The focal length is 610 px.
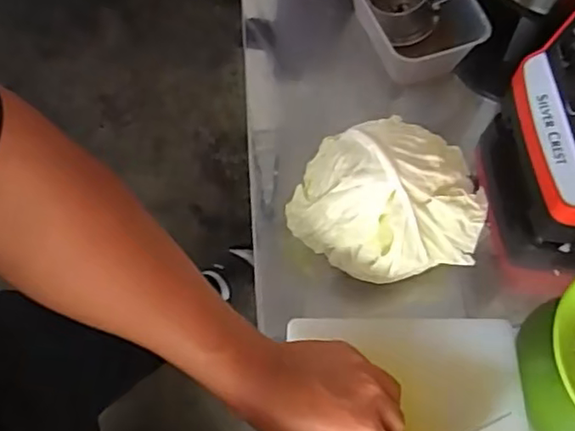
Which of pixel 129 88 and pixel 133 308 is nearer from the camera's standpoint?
pixel 133 308

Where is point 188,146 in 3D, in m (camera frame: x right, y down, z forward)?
(-0.248, -0.177, 1.542)

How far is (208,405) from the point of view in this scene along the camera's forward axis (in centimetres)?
128.1

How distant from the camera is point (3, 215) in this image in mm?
339

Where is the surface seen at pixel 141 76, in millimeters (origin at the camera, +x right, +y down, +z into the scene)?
(-380, -366, 1590)

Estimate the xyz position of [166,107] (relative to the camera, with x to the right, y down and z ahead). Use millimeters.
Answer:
(-311, -283, 1580)

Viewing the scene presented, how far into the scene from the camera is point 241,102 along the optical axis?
1660 mm

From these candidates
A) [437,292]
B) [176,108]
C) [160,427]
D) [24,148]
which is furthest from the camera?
[176,108]

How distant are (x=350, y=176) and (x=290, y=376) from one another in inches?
6.62

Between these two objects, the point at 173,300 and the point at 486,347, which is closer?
the point at 173,300

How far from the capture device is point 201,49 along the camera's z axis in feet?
5.589

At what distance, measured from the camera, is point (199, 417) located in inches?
50.34

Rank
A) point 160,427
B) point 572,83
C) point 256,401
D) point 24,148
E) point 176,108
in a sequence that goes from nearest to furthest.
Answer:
point 24,148
point 256,401
point 572,83
point 160,427
point 176,108

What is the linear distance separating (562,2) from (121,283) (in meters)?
0.561

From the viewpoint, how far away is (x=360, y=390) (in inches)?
17.83

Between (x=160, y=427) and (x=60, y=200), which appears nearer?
(x=60, y=200)

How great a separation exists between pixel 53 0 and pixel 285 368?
5.470 feet

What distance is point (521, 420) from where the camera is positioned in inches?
20.85

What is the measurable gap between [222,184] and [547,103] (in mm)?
1001

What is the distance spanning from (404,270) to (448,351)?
0.099 metres

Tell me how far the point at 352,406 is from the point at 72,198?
0.244 metres

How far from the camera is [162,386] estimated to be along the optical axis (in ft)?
4.204

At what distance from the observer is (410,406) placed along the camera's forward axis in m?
0.536
